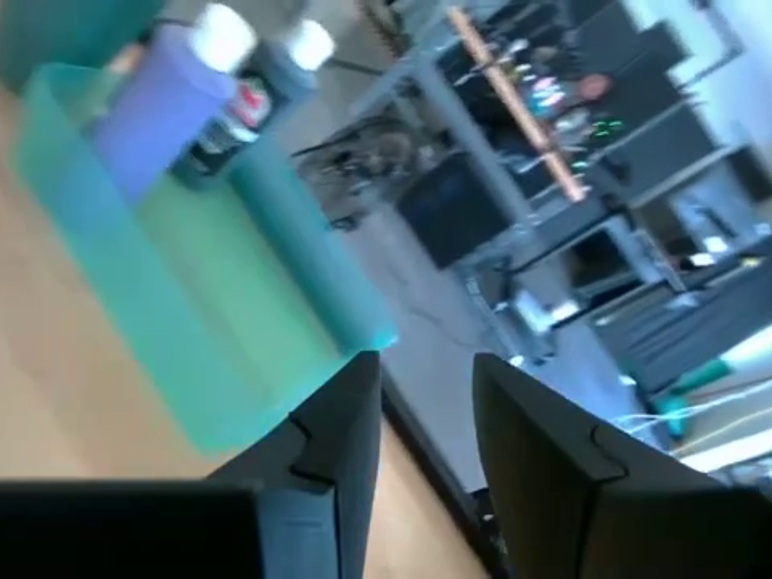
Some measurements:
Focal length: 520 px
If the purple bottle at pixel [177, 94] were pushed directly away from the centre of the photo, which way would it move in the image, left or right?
left
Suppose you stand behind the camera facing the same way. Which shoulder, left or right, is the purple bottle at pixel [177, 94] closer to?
left
